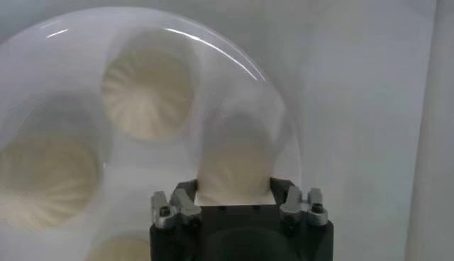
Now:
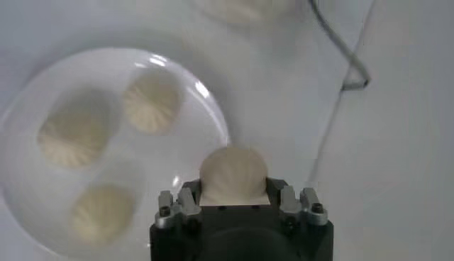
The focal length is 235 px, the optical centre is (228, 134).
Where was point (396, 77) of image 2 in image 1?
out of view
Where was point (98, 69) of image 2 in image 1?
[49, 59]
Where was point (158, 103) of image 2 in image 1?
[156, 85]
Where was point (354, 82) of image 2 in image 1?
out of view
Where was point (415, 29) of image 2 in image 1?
out of view
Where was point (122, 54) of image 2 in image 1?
[78, 23]
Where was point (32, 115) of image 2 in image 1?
out of view
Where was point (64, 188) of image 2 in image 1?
[57, 257]
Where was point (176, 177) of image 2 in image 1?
hidden
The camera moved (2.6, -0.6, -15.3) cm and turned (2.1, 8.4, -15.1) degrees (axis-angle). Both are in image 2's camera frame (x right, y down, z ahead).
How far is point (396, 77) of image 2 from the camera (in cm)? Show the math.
Same point in image 1: out of view, so can't triangulate
Estimated depth ≈ 56.7 cm
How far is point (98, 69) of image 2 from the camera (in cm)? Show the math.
Same point in image 1: (49, 59)
Lens distortion: small
Without the rotation = (49, 59) rotated by (-2.1, -8.4, 15.1) degrees = (21, 6)
Disparity in x = 21 − 98 = -77 px
Pixels from centre = 21 − 228 = -207 px
Depth = (focal length × move right − pixels from centre × move ahead) ÷ disparity = (235 × 2.6 − (-207) × (-15.3)) ÷ (-77) = (611 − 3167.1) ÷ (-77) = -2556.1 ÷ (-77) = 33.2 cm
